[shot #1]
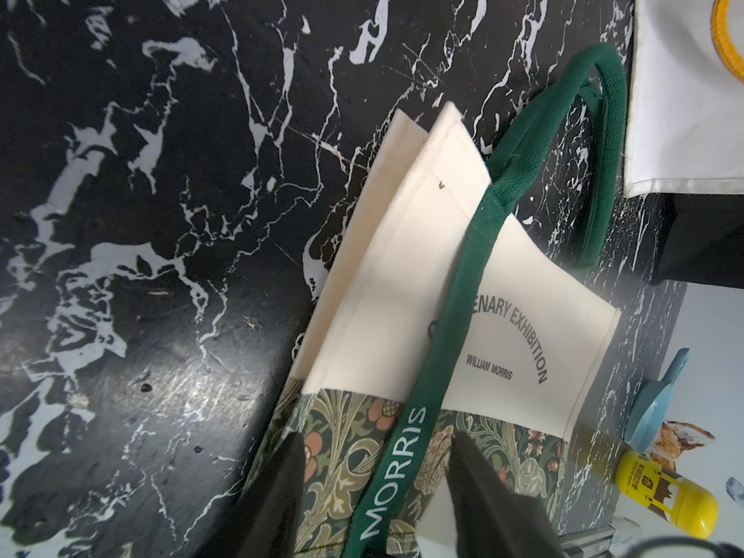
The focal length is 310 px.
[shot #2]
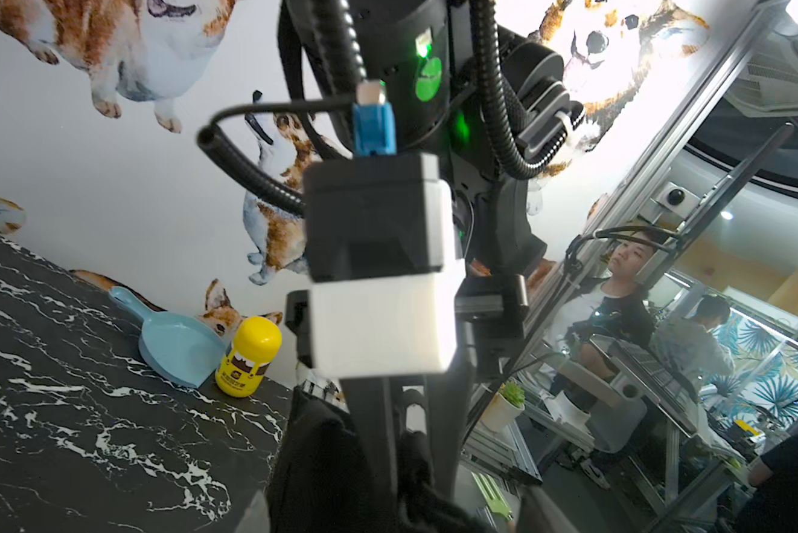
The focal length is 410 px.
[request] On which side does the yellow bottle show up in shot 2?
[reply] left
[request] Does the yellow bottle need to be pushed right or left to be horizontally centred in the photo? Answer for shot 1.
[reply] left
